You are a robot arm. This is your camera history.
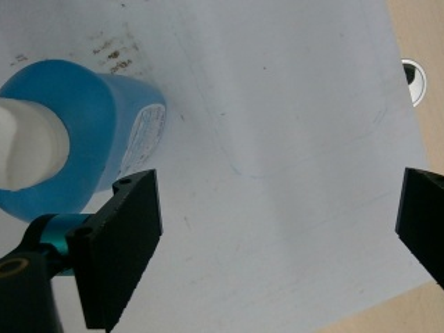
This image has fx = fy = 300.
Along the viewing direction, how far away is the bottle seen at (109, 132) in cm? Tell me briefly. That's 14.6 centimetres.
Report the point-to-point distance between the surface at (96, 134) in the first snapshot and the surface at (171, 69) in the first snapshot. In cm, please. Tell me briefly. My estimate is 16.8 centimetres.
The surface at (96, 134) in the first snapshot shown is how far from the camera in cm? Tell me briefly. Depth: 14.0 centimetres.
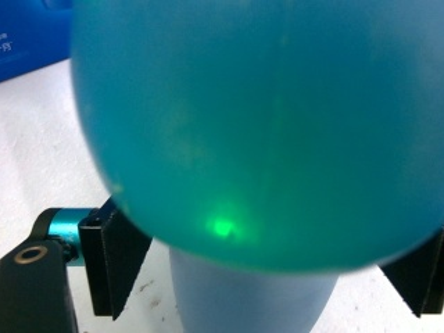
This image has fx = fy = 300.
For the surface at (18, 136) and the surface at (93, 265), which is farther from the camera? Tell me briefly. It would be the surface at (18, 136).
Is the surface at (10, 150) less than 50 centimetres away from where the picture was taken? yes
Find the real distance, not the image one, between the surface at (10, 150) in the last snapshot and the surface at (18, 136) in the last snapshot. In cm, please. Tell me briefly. About 1.5 centimetres.
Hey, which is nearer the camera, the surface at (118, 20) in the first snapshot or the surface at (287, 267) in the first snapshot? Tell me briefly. The surface at (118, 20) in the first snapshot.
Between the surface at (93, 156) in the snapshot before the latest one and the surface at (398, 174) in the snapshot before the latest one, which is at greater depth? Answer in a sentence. The surface at (398, 174) in the snapshot before the latest one is farther.
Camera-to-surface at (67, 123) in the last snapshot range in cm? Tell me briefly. Roughly 24.6 centimetres from the viewpoint.
